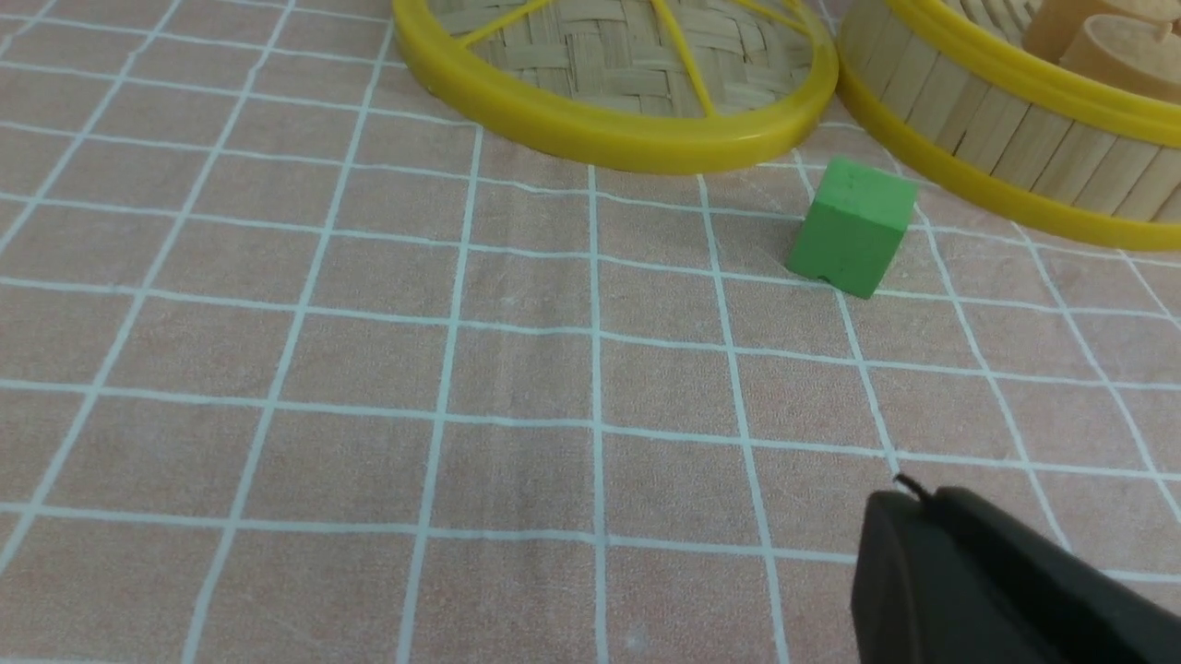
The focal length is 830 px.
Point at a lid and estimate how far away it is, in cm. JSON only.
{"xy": [599, 130], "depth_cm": 37.4}
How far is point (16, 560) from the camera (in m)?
0.215
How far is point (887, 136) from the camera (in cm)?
42.8
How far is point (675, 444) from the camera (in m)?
0.277
